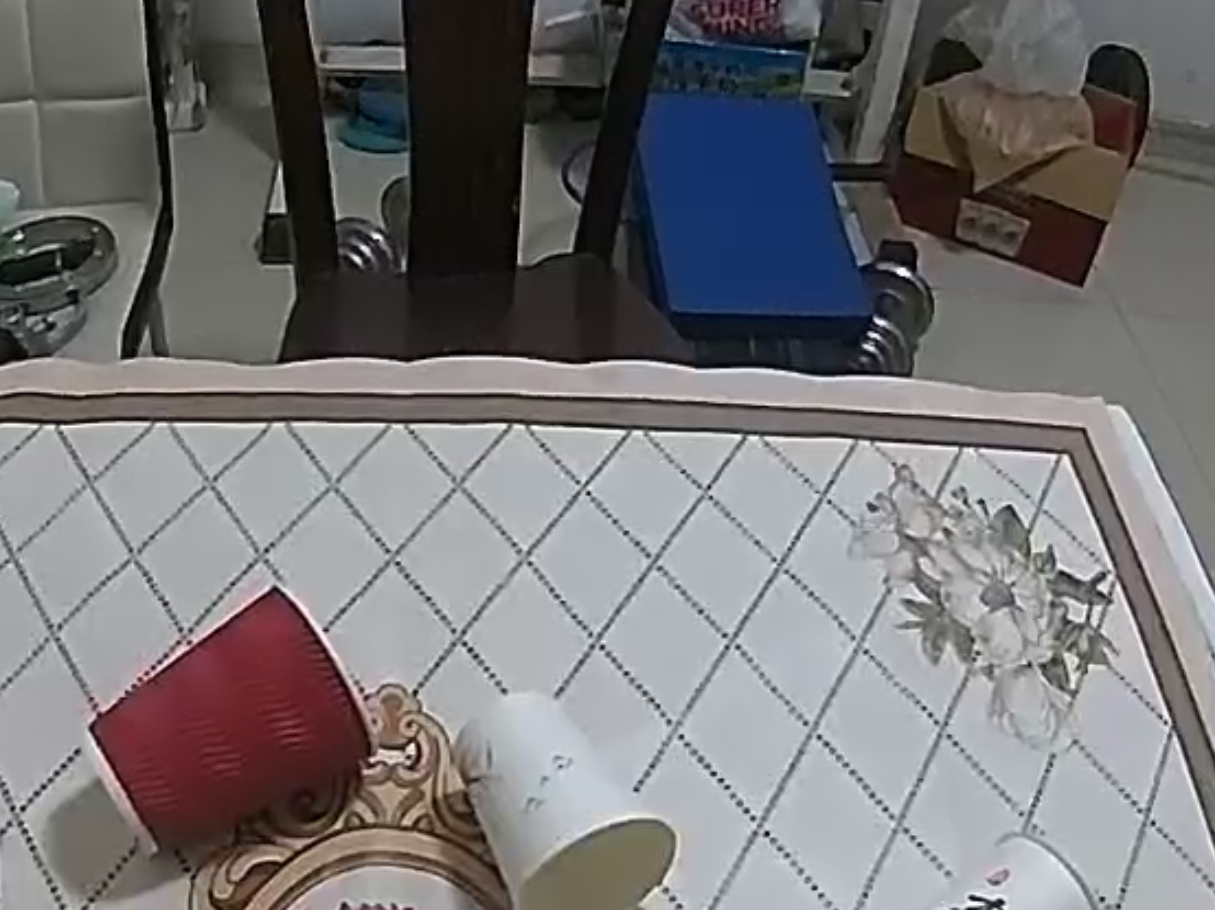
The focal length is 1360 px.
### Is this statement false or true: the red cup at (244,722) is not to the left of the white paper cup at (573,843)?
false

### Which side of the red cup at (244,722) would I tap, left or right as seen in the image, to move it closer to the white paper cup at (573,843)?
left

